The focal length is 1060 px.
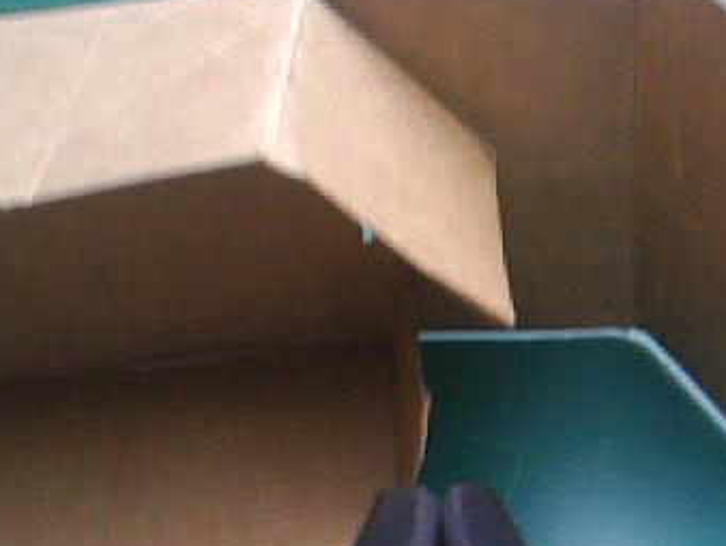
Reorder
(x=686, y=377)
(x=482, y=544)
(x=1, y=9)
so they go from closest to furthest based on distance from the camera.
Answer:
(x=482, y=544) < (x=686, y=377) < (x=1, y=9)

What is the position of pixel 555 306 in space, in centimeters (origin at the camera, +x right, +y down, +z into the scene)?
(7.8, 1.3, 42.4)

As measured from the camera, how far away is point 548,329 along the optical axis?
453 millimetres

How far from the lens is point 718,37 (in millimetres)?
291

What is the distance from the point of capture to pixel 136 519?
0.423 metres

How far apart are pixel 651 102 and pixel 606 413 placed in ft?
0.474

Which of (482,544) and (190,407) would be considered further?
(190,407)

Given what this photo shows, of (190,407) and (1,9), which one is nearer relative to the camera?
(190,407)

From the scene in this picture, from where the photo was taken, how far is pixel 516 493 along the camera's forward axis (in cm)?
40.9

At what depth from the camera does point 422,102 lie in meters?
0.337

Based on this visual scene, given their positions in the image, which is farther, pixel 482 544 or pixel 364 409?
pixel 364 409

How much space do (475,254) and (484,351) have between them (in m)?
0.144

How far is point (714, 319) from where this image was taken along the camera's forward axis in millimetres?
376

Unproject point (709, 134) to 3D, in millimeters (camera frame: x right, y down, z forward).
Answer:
(105, -42, 316)

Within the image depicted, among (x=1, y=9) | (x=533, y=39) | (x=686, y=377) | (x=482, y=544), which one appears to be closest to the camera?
(x=482, y=544)

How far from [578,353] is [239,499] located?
15.2 cm

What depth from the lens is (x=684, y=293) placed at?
384 millimetres

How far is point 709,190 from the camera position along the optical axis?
0.332 metres

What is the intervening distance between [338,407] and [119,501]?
3.70 inches

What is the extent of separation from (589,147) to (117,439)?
0.230 metres

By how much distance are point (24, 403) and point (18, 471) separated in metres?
0.034

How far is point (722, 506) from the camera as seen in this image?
1.282 ft

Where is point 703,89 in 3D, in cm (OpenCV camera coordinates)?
(10.0, -5.4, 30.8)
